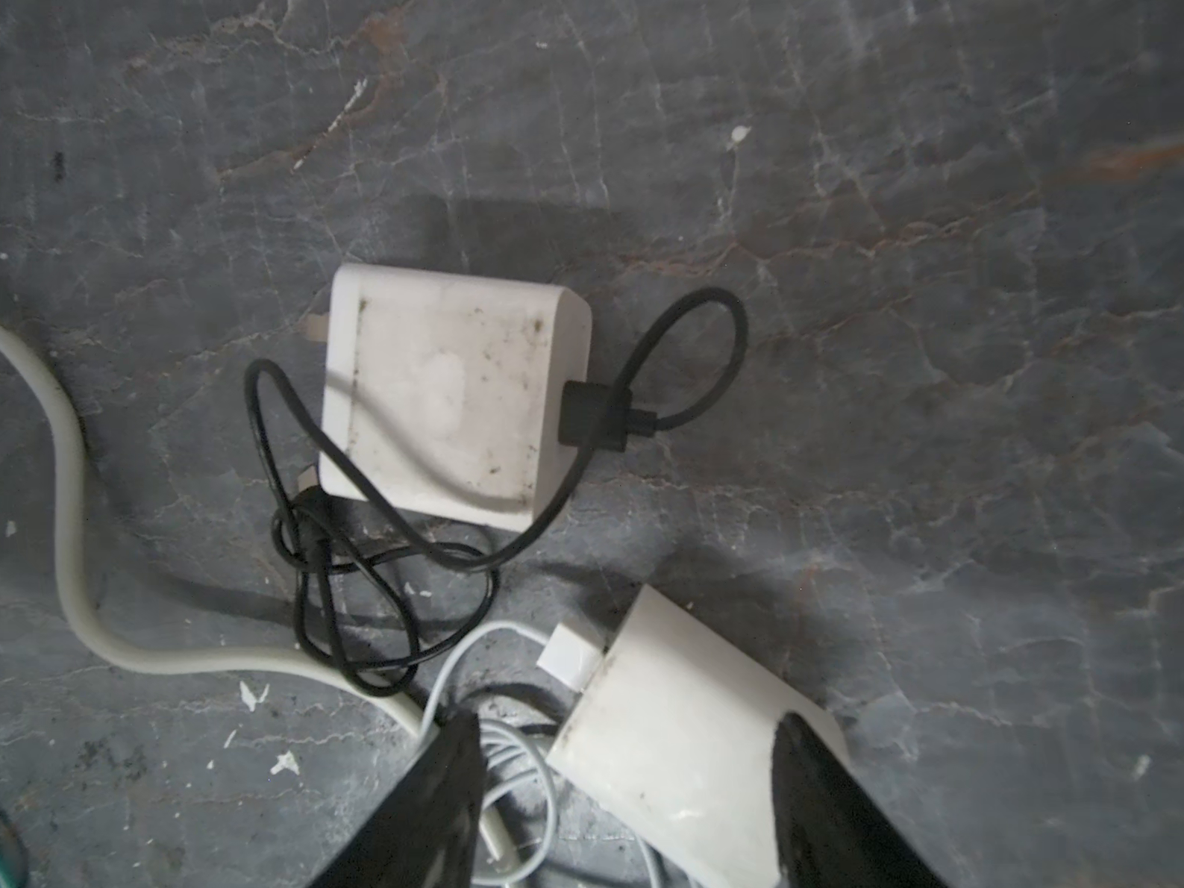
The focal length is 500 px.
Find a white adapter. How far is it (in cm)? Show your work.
Location: (453, 356)
Edges: (326, 385), (559, 410)
Span in the image = √((559 − 326)² + (410 − 385)²) = 234 px
True span ≈ 5.6 cm
Depth = focal length × true span / span in the image = 500 × 5.6 / 234 = 12.0 cm
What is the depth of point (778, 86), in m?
0.126
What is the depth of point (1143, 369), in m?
0.116
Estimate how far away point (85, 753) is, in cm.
18.5
